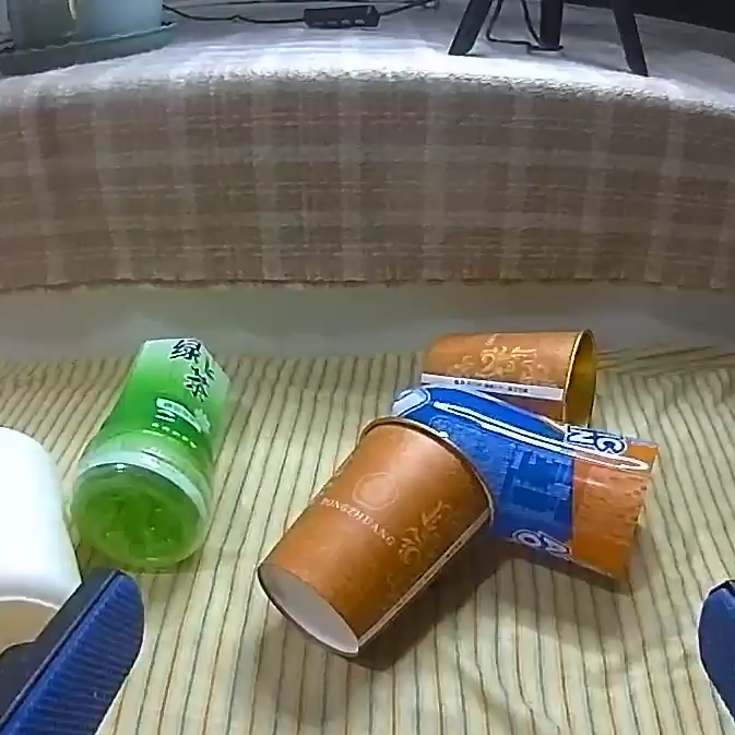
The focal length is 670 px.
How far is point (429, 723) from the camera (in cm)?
23.9
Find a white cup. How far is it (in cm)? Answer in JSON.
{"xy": [1, 564], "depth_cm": 20.9}
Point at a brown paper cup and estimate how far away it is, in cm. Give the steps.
Location: (401, 505)
Opposite edges: (318, 493), (430, 580)
Apparent size = √((430 - 318)² + (580 - 493)²) = 142 px
True size ≈ 5.6 cm
Depth = focal length · true size / apparent size = 670 · 5.6 / 142 = 26.4 cm
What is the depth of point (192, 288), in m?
0.407
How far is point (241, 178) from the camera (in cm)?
36.6
